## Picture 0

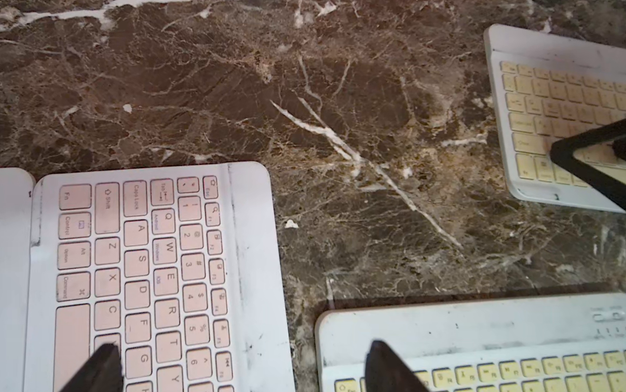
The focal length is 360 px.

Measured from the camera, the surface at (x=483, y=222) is 308 millimeters away.
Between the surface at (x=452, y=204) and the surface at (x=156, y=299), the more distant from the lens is the surface at (x=452, y=204).
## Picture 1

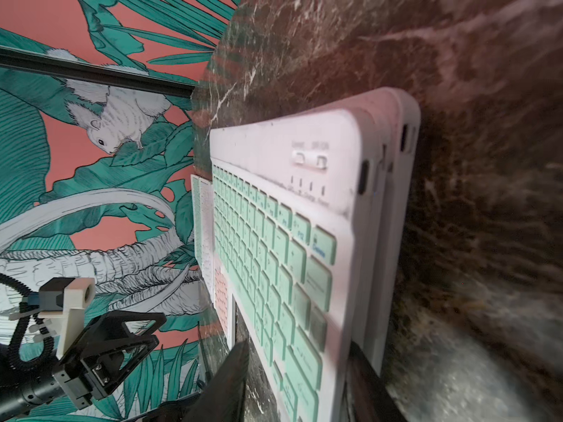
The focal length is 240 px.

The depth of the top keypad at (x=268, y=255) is 142 millimeters.
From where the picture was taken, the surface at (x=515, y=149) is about 69 millimeters away.
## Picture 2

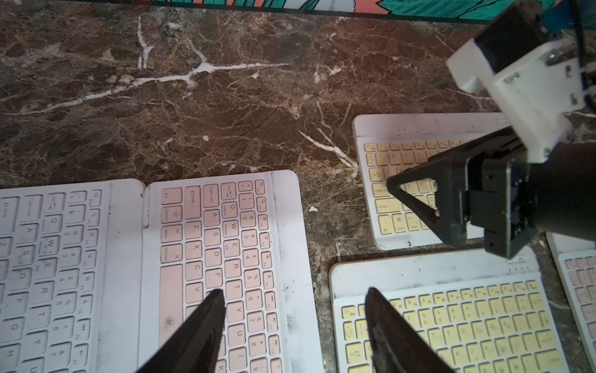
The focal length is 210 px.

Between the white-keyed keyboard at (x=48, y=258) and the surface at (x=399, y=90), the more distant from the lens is the surface at (x=399, y=90).
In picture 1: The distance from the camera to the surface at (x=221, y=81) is 383 millimeters.
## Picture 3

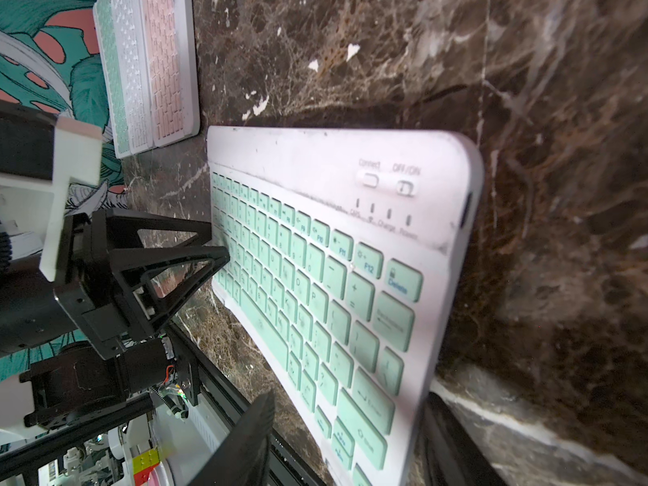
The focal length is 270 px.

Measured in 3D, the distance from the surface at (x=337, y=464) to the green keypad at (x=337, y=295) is 77 millimeters.
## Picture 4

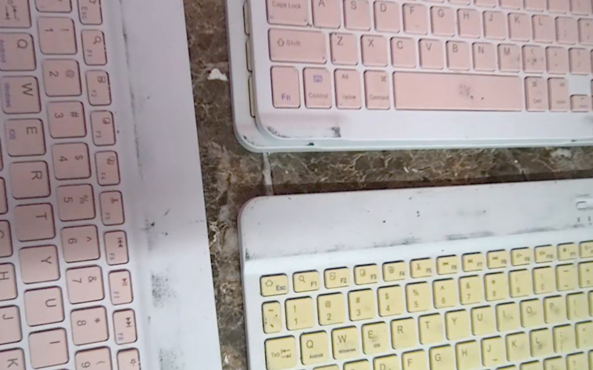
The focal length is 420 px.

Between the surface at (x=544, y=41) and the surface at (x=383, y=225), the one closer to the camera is the surface at (x=383, y=225).
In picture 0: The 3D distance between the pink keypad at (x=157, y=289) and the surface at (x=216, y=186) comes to 69 millimeters.
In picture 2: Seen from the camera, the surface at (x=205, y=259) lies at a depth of 191 millimeters.
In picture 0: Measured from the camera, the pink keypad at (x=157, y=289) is 211 millimeters away.
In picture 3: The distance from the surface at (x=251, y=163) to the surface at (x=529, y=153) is 158 millimeters.
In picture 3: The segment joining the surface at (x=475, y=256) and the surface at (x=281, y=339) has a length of 128 millimeters.
